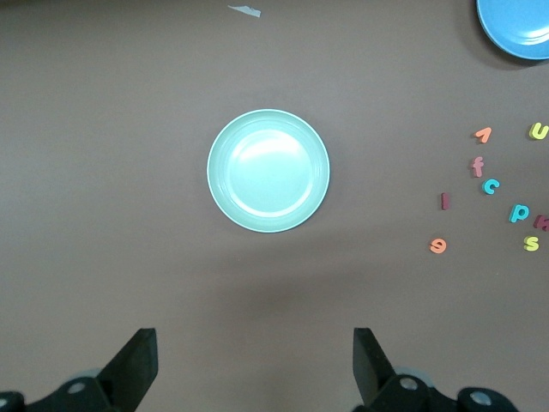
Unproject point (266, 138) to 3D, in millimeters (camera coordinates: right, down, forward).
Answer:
(-18, -117, 548)

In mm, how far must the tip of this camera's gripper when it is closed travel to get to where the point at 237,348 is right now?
473

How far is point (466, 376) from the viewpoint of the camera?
592 millimetres

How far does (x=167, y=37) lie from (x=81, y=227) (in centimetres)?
35.4

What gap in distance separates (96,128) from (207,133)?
7.42 inches

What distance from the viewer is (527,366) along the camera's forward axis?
0.588m

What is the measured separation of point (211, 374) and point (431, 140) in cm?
56.2

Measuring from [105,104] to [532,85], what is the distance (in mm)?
705

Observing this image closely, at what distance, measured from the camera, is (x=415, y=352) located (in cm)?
58.9

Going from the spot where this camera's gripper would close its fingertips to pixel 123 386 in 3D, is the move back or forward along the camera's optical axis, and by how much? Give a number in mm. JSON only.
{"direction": "back", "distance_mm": 47}

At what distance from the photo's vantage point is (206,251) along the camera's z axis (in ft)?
1.892

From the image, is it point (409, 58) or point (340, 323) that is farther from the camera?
point (340, 323)

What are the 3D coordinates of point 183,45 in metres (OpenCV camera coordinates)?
(-0.154, -0.268, 0.541)

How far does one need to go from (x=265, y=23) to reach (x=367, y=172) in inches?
11.61

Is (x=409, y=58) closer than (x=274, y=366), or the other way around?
(x=409, y=58)

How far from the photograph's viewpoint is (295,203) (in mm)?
557

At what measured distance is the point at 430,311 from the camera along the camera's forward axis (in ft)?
1.905

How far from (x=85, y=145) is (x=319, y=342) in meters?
0.530

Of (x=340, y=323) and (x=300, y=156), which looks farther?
(x=340, y=323)

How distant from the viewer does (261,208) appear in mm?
559

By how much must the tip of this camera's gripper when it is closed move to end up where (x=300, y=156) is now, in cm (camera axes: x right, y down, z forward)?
(4.9, -15.0, 38.5)

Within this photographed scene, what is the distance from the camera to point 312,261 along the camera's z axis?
0.575 meters

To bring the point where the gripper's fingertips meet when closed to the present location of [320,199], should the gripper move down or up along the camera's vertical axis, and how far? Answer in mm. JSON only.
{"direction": "up", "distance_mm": 79}

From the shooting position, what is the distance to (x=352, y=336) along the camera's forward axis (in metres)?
0.588

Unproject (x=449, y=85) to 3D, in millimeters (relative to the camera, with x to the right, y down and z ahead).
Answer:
(283, -203, 540)
